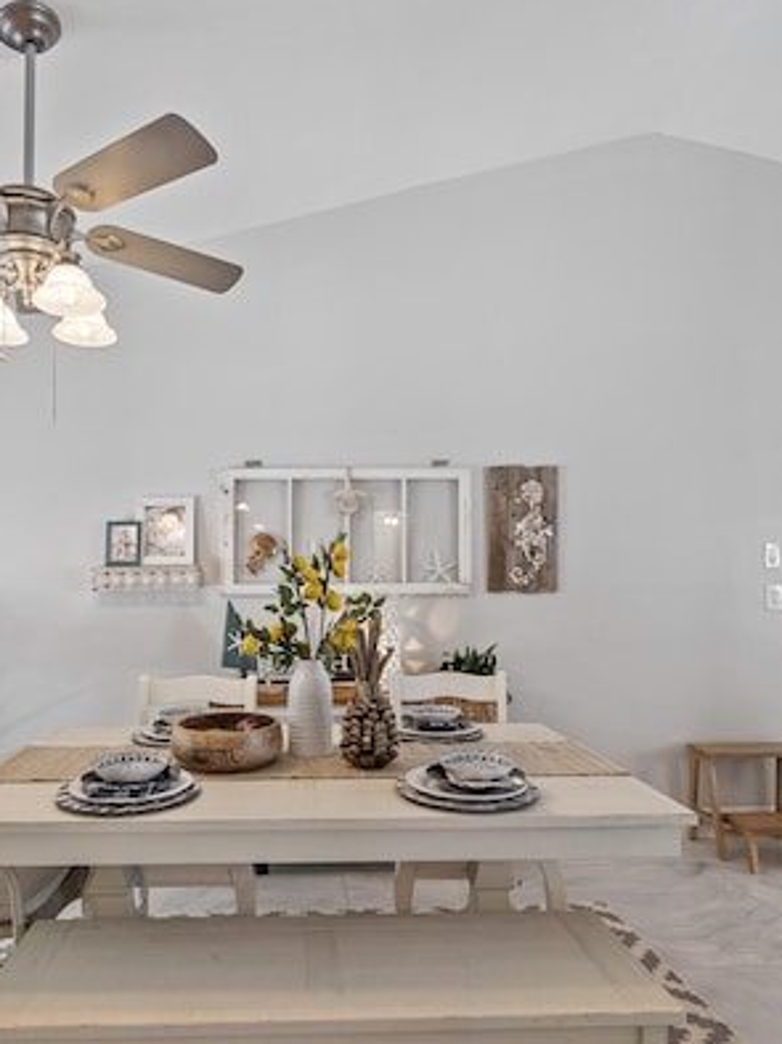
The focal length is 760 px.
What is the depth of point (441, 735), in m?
2.26
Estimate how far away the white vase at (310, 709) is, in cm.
205.9
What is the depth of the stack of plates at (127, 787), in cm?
170.3
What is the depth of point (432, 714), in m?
2.34
